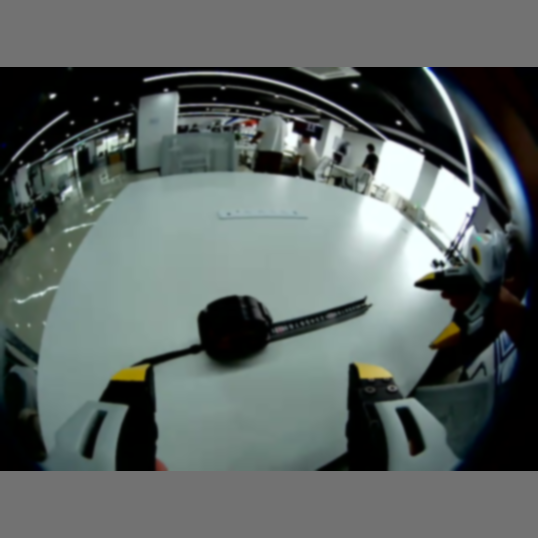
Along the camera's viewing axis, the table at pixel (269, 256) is 37.9 centimetres out.
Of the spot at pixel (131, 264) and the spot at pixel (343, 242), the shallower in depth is the spot at pixel (131, 264).
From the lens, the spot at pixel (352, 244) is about 50.0 centimetres away.
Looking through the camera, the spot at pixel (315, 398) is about 19.3 centimetres away.
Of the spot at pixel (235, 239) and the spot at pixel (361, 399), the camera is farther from the spot at pixel (235, 239).
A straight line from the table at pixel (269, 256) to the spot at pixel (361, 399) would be 33.6 centimetres long.
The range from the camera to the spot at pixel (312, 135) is 281.5 centimetres.
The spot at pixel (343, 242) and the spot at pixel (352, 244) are 3.8 centimetres apart.
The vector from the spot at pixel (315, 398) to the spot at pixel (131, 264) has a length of 40.2 centimetres.
